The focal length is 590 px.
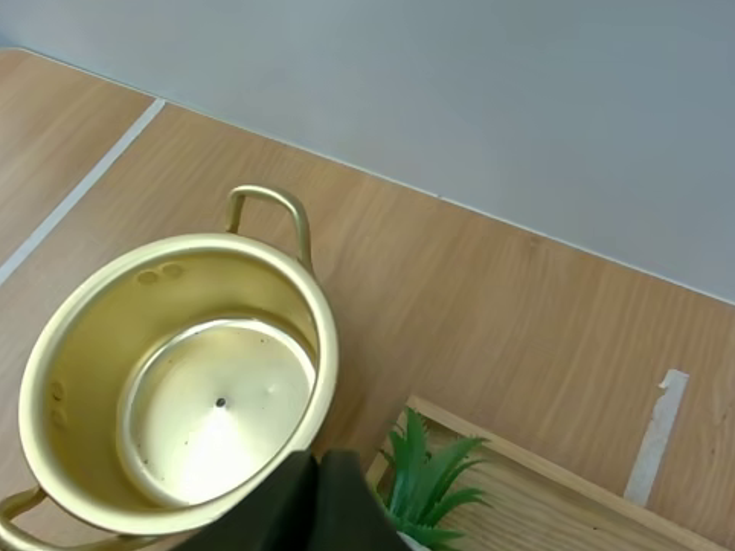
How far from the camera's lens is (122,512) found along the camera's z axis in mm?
264

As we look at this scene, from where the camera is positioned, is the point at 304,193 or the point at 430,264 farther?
the point at 304,193

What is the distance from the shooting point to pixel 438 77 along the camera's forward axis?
1.095 ft

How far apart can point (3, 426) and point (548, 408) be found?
1.112 feet

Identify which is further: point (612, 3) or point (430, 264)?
point (430, 264)

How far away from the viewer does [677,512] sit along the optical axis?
0.298m

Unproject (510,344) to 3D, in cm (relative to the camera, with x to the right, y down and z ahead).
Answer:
(8.8, 4.3, 36.2)

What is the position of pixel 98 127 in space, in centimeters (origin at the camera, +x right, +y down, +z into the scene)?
(-22.8, -12.5, 51.6)

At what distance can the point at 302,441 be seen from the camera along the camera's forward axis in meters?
0.272

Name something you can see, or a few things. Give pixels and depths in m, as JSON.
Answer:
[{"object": "pot", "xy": [170, 396], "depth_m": 0.367}, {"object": "green crown", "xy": [427, 481], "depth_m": 0.272}]

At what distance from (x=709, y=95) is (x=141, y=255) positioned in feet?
0.984

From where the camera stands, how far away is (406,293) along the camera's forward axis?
392 millimetres

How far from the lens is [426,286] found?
1.288 ft

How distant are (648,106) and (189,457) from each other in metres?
0.308

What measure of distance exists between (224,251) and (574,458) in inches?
8.99

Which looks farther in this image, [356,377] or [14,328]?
[14,328]

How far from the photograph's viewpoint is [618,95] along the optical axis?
0.281m

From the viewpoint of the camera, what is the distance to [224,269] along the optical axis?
0.352 meters
